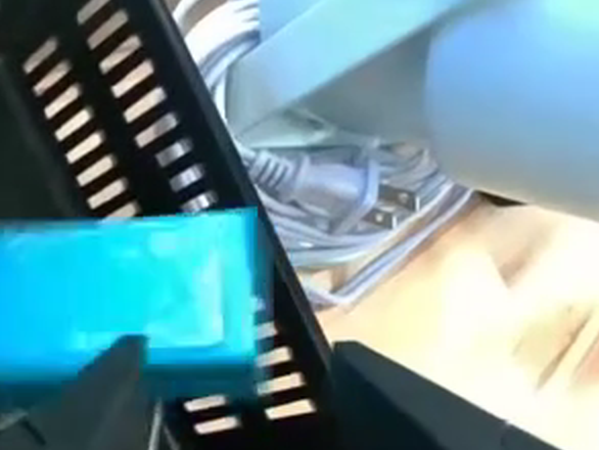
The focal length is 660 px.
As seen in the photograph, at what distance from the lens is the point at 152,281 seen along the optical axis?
12.6cm

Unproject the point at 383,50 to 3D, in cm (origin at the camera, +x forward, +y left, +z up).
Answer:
(16.8, -1.9, 4.2)

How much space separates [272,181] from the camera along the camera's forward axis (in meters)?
0.198

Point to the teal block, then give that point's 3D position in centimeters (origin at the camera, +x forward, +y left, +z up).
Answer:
(82, 297), at (12.3, 4.2, -1.4)

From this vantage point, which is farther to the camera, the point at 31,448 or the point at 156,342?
the point at 156,342

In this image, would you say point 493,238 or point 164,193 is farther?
point 493,238

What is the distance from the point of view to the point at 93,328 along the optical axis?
11.9 cm

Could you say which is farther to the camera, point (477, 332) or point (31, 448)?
point (477, 332)

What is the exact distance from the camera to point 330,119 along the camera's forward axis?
19.6cm

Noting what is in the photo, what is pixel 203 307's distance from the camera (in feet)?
0.402

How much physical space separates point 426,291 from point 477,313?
0.119 feet

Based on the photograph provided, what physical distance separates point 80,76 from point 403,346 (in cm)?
16.1

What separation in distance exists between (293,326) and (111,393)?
0.082 metres

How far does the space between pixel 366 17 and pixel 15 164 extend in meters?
0.097

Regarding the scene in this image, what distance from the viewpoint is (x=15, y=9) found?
0.165 metres

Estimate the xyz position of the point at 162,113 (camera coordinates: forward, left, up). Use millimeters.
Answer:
(160, 34, 27)

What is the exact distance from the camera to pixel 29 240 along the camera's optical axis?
0.132 metres

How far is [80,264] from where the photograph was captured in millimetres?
128
